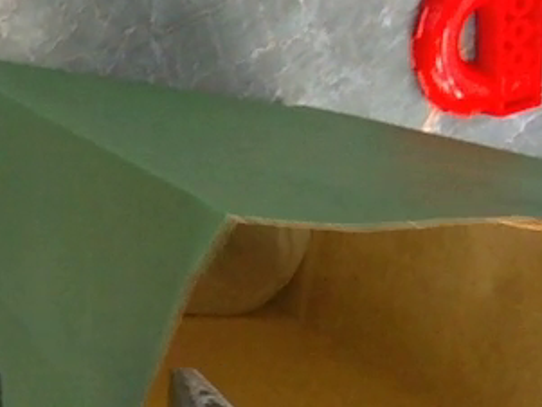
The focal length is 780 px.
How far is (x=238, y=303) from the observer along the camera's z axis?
16.72 inches

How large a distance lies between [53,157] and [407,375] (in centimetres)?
22.2

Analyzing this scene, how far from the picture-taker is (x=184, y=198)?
0.128m

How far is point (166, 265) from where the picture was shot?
0.129 metres

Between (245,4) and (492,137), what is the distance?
0.210 meters

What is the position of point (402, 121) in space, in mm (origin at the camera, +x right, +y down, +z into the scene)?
(75, -48, 505)

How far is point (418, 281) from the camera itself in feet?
1.159

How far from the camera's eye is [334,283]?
1.320ft

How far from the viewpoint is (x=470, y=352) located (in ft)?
1.069

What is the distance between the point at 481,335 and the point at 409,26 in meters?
0.228

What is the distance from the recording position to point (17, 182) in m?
0.195

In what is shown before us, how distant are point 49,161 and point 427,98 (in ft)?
1.196

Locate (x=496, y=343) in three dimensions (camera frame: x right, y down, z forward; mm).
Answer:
(83, 54, 317)

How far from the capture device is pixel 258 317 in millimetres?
422

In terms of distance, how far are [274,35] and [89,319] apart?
1.029 ft

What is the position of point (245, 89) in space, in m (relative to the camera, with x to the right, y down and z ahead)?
(-0.016, -0.061, 0.438)

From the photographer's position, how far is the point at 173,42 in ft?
1.333

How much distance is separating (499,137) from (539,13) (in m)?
0.082
